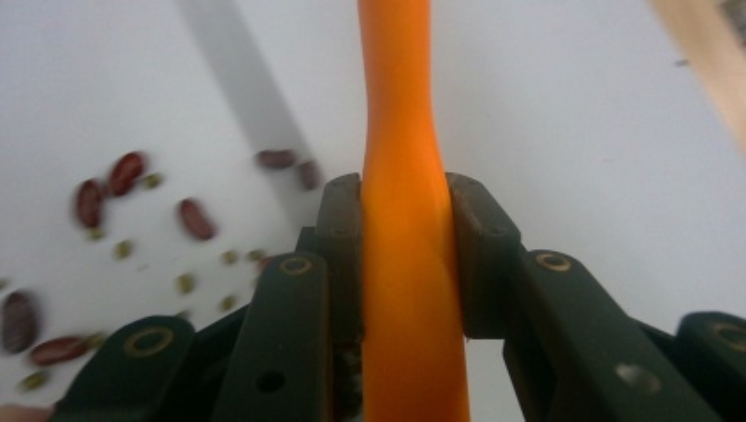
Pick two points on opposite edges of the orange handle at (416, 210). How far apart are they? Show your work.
Real size: about 1.9 cm
Opposite edges: (362, 211), (450, 210)
Apparent size = sqrt((450 - 362)^2 + (211 - 210)^2) = 88 px
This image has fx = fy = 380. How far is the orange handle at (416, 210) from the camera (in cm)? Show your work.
Distance from the camera = focal length * real size / apparent size = 380 * 1.9 / 88 = 8.2 cm
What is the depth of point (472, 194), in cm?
9.0
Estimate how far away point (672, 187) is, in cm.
20.0
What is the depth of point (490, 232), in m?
0.073
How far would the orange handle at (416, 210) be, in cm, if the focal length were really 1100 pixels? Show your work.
Distance from the camera = focal length * real size / apparent size = 1100 * 1.9 / 88 = 23.8 cm
